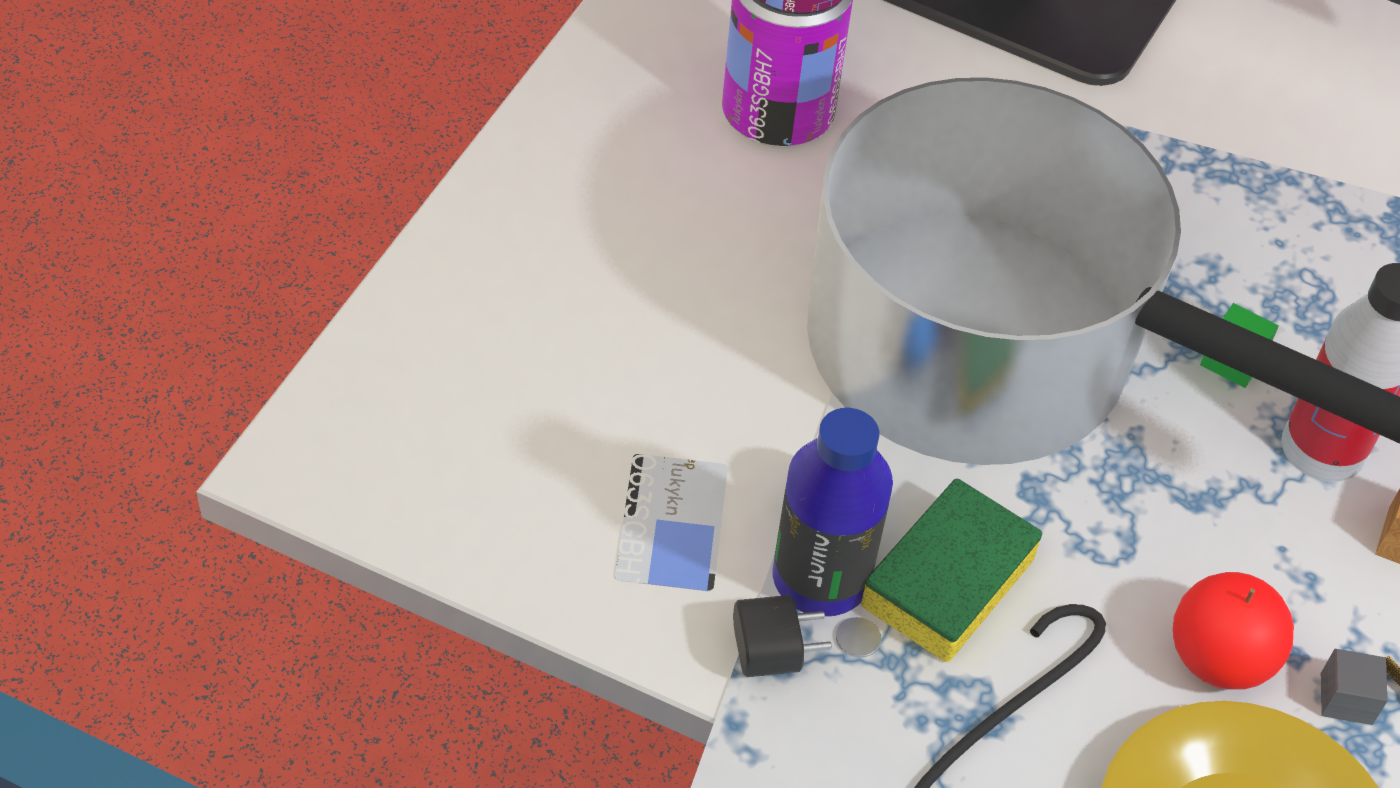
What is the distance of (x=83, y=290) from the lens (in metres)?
2.136

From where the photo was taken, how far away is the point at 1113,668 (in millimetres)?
1121

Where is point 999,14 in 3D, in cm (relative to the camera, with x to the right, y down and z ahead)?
(20.3, -25.7, 142.7)

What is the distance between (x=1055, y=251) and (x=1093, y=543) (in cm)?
21.5

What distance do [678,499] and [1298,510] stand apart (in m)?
0.352

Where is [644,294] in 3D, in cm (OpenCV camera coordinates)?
(-3.3, -6.0, 126.5)

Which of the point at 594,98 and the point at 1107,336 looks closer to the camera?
the point at 1107,336

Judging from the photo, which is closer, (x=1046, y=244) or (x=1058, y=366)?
(x=1058, y=366)

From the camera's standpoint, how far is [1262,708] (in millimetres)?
1088

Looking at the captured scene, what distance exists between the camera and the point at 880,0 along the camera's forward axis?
1444 mm

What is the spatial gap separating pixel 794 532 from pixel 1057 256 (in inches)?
12.39

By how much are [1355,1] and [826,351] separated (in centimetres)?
53.0

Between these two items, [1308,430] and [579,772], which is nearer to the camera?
[1308,430]

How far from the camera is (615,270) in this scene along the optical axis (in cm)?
127.6

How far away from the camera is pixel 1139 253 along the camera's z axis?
123.2cm

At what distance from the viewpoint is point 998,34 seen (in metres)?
1.415

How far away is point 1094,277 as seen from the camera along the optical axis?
50.76 inches
